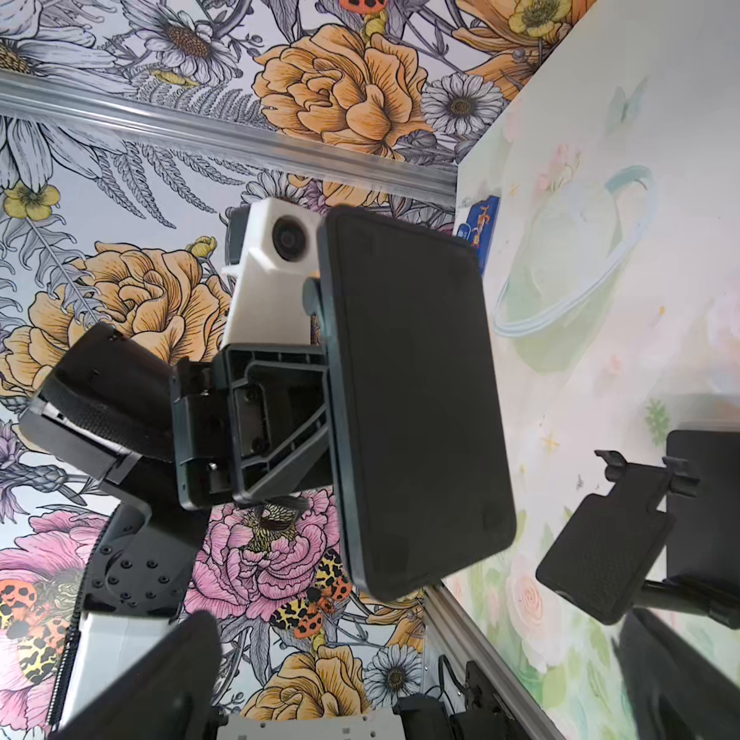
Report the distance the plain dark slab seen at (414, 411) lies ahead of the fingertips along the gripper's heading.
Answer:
Approx. 56 millimeters
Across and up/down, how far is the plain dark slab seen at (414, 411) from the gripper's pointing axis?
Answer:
2 millimeters to the left / 20 millimeters up
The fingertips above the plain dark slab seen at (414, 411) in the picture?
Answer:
No
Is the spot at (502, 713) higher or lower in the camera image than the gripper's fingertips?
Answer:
Lower
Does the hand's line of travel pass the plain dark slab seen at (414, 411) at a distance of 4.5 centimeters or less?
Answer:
Yes
